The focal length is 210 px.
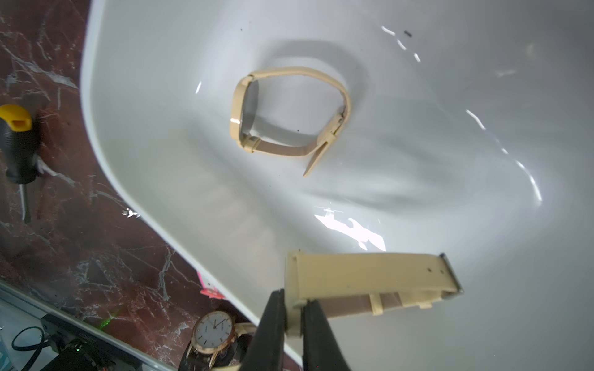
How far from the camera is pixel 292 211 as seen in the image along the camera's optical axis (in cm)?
15.9

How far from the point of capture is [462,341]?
0.384 ft

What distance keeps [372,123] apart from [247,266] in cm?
10.9

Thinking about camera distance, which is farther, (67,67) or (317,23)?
(67,67)

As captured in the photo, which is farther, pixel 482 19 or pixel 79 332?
pixel 79 332

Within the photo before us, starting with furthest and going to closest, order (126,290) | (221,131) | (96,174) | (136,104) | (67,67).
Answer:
(126,290) → (96,174) → (67,67) → (221,131) → (136,104)

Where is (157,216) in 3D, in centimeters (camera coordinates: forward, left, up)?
(11.6, 7.5, -1.8)

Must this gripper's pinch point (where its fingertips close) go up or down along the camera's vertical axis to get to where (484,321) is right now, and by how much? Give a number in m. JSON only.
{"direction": "down", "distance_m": 0.021}

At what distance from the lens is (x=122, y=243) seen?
0.789 ft

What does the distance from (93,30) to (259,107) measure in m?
0.083

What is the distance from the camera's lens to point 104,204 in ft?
0.752

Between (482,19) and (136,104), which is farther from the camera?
(136,104)

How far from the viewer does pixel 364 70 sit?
11.9 cm

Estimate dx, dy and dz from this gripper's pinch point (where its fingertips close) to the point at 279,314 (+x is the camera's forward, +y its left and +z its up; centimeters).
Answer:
(-1.8, 0.5, 0.5)

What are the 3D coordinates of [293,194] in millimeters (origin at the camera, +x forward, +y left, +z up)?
(156, -1, -9)

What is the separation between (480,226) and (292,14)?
16.2 centimetres

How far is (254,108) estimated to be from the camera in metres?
0.143

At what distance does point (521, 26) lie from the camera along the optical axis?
0.095 m

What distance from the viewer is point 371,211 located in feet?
0.471

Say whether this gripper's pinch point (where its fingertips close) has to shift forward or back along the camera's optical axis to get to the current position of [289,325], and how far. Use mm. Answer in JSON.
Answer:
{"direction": "back", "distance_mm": 18}

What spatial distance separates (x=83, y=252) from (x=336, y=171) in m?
0.339

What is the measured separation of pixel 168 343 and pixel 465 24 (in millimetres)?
410

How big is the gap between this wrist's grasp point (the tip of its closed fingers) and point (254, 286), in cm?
3.4

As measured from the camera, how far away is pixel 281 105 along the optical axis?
0.450ft

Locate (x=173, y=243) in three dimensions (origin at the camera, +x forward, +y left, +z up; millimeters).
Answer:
(116, 65, -32)

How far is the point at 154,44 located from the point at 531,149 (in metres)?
0.200

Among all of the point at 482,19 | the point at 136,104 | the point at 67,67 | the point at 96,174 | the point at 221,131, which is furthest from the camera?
the point at 96,174
